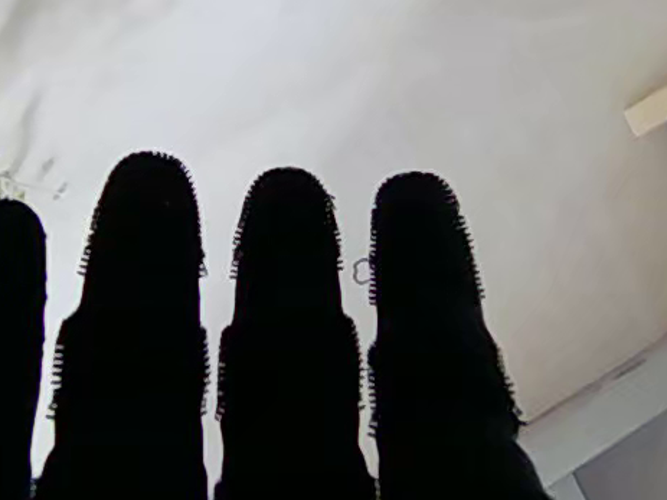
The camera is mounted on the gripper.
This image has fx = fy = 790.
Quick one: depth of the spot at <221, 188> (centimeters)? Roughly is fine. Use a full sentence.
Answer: The spot at <221, 188> is at a depth of 64 centimeters.
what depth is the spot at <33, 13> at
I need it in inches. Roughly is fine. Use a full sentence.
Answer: The distance from the camera to the spot at <33, 13> is 22 inches.
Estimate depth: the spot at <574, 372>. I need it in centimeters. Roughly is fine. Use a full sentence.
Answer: The spot at <574, 372> lies at roughly 73 centimeters from the camera.
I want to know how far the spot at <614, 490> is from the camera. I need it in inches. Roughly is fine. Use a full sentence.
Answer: Along the camera's viewing axis, the spot at <614, 490> is 30 inches out.
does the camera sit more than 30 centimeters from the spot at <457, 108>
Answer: yes
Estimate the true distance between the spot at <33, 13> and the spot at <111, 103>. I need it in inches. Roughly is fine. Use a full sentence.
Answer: In the real scene, the spot at <33, 13> and the spot at <111, 103> are separated by 3 inches, point to point.
